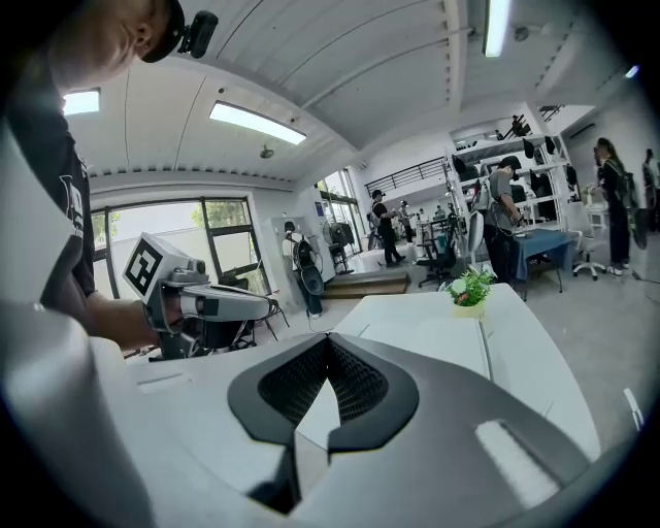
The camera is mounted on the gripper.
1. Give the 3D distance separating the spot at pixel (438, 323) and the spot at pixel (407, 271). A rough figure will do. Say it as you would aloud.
two hundred seventy-seven centimetres
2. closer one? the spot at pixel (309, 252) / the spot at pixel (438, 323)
the spot at pixel (438, 323)
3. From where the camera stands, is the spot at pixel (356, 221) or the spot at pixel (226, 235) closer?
the spot at pixel (226, 235)
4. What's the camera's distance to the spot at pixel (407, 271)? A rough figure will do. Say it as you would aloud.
two hundred eighty centimetres
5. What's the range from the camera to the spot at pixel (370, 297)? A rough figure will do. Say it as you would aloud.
eighty-three centimetres
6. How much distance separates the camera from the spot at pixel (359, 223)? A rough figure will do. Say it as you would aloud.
five hundred thirty-nine centimetres
